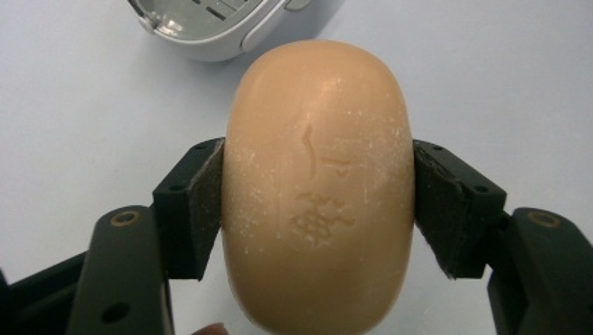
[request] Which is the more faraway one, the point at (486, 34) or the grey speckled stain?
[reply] This image doesn't seem to have a grey speckled stain in it.
[request] Calculate the distance from the dish seen at (210, 24) to the point at (399, 39). In inches, please.
[reply] 4.8 inches
